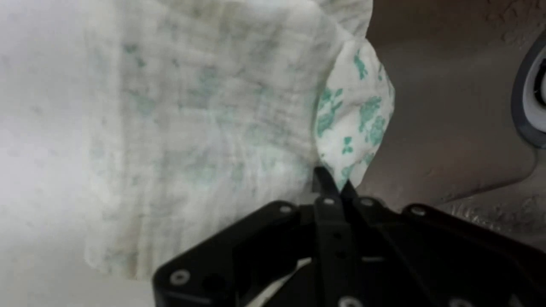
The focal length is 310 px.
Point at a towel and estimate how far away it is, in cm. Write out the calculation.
Location: (241, 88)
Edge pixels: (89, 139), (381, 139)
Span in pixels = 381 − 89 = 292 px
True span ≈ 14.7 cm
Depth = focal length × true span / span in pixels = 310 × 14.7 / 292 = 15.6 cm
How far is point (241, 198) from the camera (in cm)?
17.5
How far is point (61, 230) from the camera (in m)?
0.17
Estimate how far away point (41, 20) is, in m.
0.13
